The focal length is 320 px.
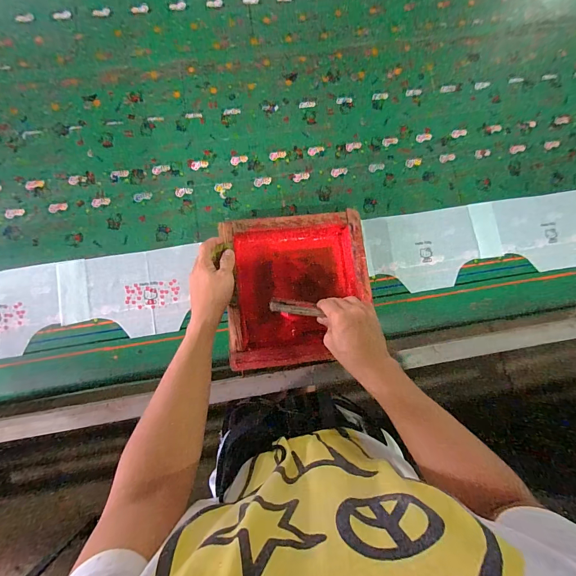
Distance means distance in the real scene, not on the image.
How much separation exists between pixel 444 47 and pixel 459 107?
0.454ft

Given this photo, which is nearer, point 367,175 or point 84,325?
point 84,325

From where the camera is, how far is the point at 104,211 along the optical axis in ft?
1.98

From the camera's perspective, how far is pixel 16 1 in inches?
25.34

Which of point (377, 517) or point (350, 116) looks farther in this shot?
point (350, 116)

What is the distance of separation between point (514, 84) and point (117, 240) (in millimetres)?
863

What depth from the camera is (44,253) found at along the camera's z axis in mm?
588

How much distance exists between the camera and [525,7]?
70.7 cm

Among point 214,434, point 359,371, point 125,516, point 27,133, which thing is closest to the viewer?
point 125,516

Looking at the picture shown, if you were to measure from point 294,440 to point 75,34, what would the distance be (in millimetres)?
863

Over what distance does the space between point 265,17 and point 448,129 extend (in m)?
0.44

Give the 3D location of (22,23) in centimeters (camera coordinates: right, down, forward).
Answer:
(-52.6, -52.3, 64.3)

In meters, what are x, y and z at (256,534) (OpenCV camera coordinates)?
(-0.026, 0.204, 0.268)

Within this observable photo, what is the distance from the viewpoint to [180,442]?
0.39 metres

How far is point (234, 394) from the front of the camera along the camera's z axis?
564 mm

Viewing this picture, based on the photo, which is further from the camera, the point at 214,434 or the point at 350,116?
the point at 350,116

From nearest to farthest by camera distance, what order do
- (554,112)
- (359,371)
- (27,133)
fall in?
(359,371), (27,133), (554,112)

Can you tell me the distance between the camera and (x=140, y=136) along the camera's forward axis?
62.5 centimetres

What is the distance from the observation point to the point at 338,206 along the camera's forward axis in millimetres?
628

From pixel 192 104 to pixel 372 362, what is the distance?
23.04 inches

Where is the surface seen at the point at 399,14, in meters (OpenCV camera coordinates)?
(0.238, -0.583, 0.691)

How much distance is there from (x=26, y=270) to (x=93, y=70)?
409mm

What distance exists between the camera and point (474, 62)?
26.77 inches
